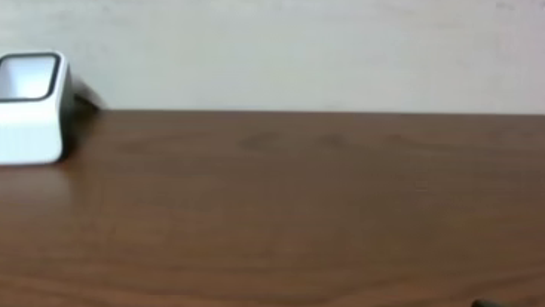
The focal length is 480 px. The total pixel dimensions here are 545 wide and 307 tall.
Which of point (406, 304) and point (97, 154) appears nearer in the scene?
point (406, 304)

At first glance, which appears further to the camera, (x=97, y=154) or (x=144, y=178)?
(x=97, y=154)

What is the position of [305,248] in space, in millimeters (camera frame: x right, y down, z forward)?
(24, 74, 378)

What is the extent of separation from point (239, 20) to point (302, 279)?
0.332 m

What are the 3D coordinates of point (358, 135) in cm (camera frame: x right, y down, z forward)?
(9.5, -1.9, 56.4)

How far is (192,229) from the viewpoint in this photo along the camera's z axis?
39.1 centimetres

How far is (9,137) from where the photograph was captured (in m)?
0.452

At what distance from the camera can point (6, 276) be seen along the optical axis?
32.7 cm

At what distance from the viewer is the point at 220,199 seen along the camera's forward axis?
43.2 cm

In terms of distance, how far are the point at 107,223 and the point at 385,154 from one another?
0.292m

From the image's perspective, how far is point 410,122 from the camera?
23.60 inches

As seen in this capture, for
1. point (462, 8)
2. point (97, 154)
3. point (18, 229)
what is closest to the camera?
point (18, 229)

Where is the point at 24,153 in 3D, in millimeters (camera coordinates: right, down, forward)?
(-253, -1, 463)

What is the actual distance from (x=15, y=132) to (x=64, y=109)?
0.055m

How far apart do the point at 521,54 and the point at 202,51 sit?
368 mm

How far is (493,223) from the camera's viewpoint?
422 millimetres

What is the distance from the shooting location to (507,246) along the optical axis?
39.5 cm

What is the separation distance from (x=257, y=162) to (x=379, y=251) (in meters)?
0.166

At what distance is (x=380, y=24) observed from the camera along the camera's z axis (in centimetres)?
57.6

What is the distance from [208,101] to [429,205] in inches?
11.69

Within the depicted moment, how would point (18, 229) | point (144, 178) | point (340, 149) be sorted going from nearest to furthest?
point (18, 229)
point (144, 178)
point (340, 149)

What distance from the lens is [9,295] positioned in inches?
12.24

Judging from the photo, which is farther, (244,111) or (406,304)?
(244,111)
